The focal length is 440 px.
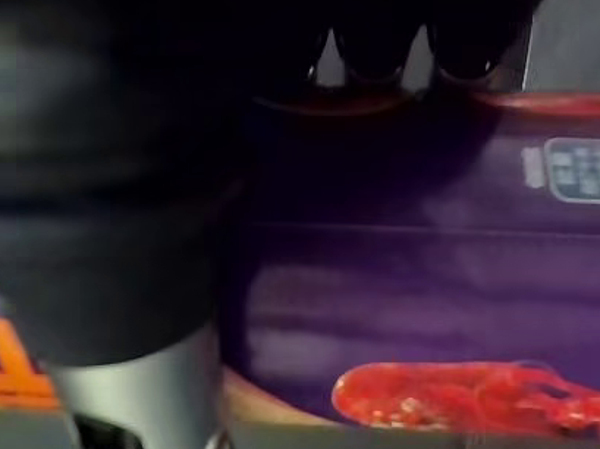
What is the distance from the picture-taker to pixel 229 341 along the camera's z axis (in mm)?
76

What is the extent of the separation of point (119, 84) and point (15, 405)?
74 mm

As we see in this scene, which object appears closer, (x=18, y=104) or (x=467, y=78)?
(x=18, y=104)

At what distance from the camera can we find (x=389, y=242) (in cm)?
7.2

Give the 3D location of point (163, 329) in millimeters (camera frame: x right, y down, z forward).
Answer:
(-19, 14, 59)

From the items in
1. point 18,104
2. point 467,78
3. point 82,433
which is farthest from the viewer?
point 467,78

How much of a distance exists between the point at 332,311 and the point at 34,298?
4.3 cm

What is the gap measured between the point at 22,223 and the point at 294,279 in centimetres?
4.0

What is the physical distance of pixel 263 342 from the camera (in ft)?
0.25

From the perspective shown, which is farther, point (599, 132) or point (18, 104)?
point (599, 132)

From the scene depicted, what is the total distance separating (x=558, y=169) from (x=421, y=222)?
2.6 cm

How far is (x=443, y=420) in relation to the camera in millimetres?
78

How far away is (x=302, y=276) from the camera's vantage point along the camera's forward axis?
0.07 m

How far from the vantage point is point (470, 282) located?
0.234ft

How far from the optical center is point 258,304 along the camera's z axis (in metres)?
0.07

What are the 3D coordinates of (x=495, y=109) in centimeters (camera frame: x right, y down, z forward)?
(3.7, -2.2, 8.8)

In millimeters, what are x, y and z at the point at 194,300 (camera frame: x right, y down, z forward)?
(-15, 11, 61)

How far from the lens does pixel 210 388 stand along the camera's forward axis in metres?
0.07

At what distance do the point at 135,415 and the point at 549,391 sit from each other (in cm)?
6.7

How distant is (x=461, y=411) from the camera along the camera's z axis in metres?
0.08

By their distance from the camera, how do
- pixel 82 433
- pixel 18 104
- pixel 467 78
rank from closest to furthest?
pixel 18 104
pixel 82 433
pixel 467 78

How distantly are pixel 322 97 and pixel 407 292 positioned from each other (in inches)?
1.74
